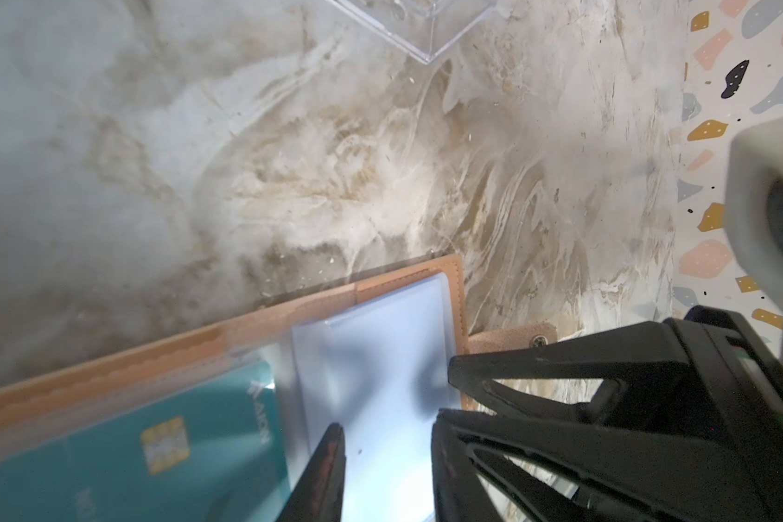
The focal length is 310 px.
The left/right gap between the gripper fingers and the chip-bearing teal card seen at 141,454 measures 57 mm to the left.
